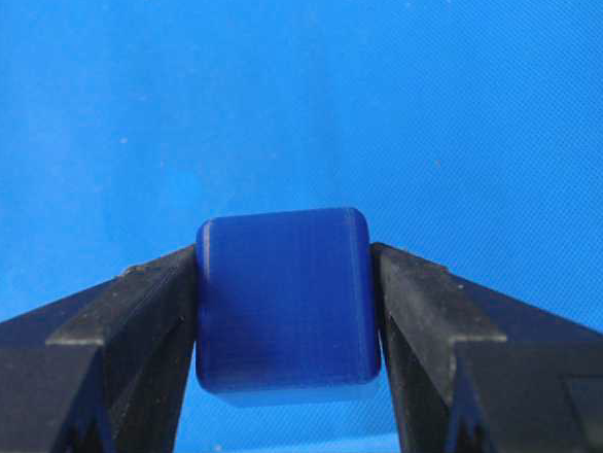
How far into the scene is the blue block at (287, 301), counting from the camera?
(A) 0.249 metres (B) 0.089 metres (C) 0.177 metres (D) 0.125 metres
(D)
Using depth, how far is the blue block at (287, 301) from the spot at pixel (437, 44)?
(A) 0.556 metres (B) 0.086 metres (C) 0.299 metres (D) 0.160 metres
(D)
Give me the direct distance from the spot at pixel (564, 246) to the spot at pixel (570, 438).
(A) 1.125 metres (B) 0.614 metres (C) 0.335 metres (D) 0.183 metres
(D)
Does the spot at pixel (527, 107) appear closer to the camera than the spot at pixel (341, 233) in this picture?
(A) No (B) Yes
(A)
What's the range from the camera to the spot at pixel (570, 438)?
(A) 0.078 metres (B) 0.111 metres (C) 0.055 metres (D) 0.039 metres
(A)
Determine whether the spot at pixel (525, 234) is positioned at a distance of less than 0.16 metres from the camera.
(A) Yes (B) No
(B)
